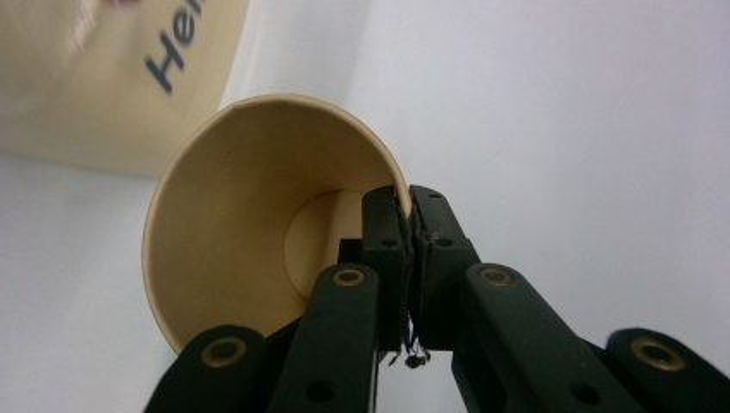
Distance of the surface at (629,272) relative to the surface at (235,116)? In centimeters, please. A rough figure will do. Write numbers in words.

Eighteen centimetres.

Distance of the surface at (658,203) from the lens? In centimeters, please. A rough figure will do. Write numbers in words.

Eighteen centimetres.

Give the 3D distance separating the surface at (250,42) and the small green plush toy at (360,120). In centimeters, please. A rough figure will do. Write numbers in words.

Small green plush toy not visible.

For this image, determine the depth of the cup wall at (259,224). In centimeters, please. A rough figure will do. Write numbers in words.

Sixteen centimetres.

